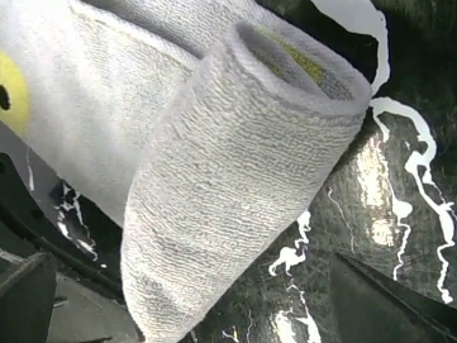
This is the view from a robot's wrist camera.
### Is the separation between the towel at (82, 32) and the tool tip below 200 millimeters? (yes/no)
Yes

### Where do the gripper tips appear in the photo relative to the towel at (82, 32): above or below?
Below

